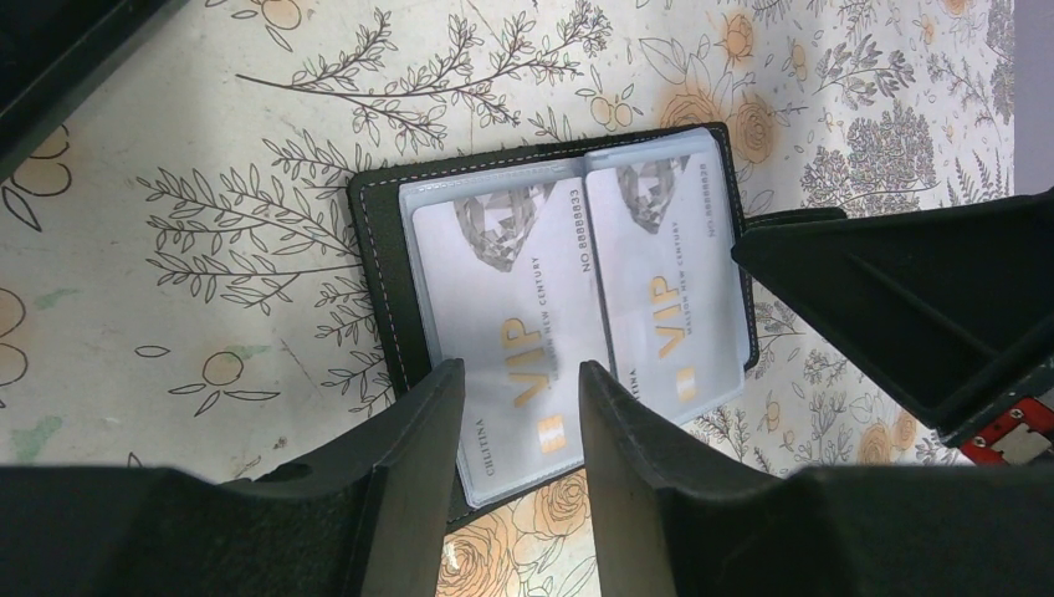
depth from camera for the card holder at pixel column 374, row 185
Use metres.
0.139
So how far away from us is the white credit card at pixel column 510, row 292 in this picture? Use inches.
6.1
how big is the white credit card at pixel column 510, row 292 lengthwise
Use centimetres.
8.8
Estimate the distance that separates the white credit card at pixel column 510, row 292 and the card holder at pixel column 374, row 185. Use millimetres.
47
